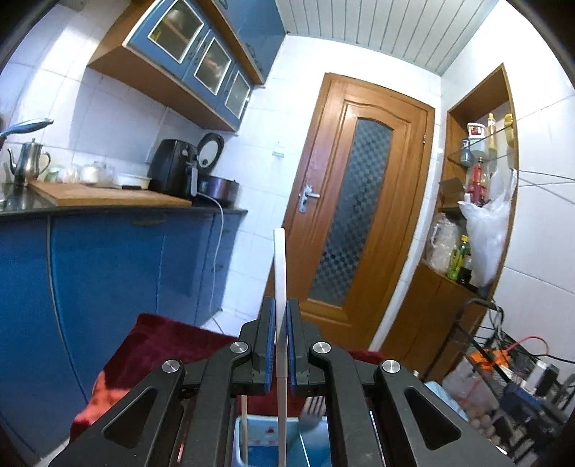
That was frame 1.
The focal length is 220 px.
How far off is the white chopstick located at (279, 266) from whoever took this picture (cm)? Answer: 12.6 cm
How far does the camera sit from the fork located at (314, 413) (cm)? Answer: 16.8 cm
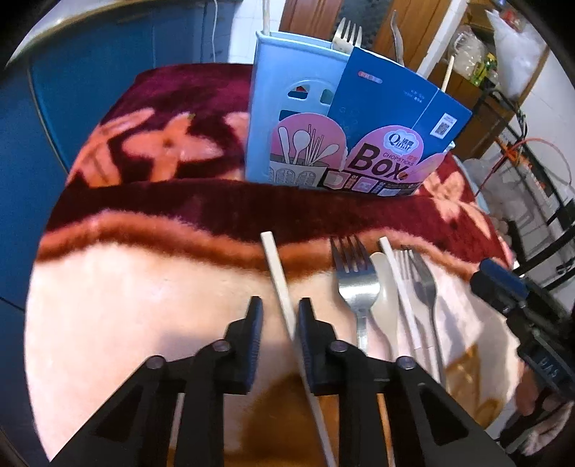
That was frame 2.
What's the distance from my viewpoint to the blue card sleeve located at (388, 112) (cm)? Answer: 11.1 cm
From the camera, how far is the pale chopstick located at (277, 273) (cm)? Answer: 13.1 cm
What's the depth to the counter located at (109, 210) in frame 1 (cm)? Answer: 45.0 cm
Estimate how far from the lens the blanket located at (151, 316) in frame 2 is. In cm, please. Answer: 10.8 cm
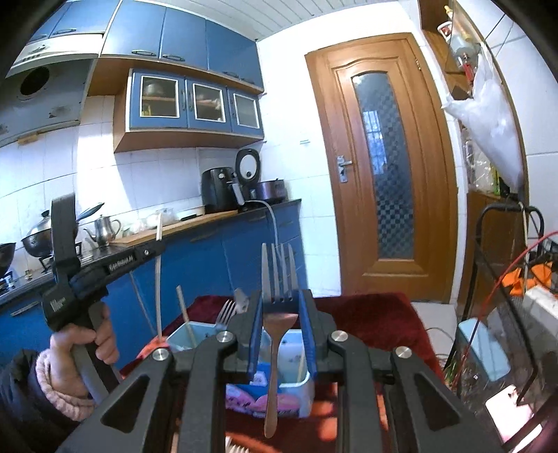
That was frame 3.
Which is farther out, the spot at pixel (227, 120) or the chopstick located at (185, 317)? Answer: the spot at pixel (227, 120)
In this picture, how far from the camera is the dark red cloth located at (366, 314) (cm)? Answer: 41.2 cm
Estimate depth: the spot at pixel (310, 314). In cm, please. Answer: 9.3 cm
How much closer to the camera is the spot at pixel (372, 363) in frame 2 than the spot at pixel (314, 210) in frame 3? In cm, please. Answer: 149.1 cm
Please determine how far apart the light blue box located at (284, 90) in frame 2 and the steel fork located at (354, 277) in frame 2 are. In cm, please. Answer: 12.1 cm
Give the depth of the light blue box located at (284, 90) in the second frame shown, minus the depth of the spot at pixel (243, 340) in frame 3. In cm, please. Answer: 2.9 cm
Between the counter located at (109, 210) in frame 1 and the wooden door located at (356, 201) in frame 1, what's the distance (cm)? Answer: 130.1 cm
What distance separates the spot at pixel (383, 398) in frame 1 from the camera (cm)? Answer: 5.4 cm
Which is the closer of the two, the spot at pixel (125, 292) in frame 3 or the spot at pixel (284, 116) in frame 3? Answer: the spot at pixel (125, 292) in frame 3
